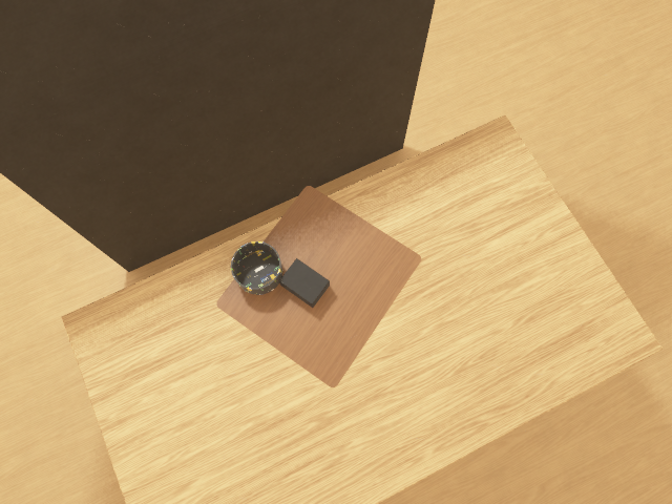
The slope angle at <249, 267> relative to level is 0°.
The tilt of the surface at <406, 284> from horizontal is 1°.
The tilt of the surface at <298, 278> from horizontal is 0°.
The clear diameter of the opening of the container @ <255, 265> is 9.4 centimeters.
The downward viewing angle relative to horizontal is 72°.
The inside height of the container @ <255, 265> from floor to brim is 4.8 centimeters.
